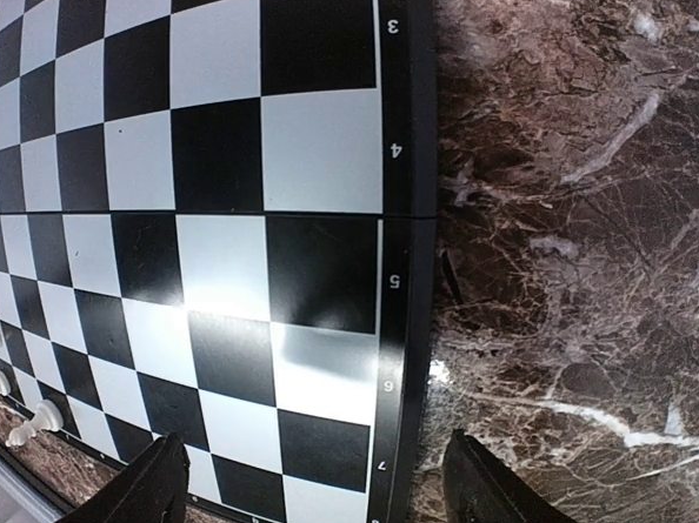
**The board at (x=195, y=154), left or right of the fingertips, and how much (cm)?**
left: 3.6 centimeters

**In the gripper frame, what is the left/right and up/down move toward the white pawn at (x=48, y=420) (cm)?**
left: 14.9 centimeters / down: 7.3 centimeters

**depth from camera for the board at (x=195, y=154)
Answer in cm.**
11.4 centimeters

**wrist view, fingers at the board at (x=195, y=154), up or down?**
up

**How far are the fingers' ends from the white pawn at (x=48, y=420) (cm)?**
17.6 centimeters

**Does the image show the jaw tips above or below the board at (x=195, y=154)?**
below

